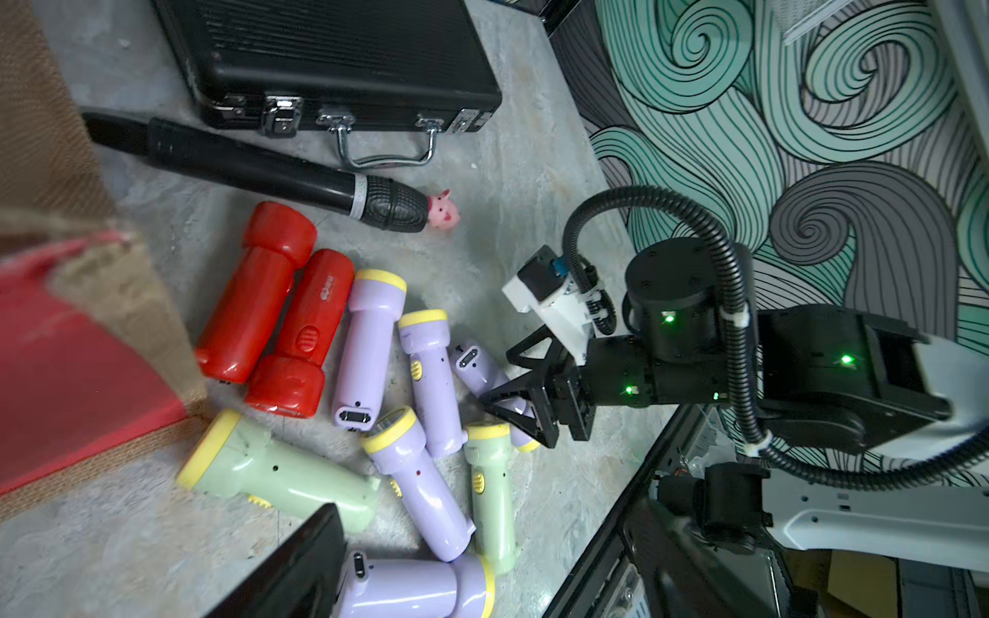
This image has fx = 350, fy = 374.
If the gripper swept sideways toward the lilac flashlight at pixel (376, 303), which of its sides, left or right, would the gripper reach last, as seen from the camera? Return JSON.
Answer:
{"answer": "left"}
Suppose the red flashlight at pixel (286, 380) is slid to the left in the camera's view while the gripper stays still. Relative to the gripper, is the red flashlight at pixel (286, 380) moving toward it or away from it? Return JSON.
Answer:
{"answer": "away from it"}
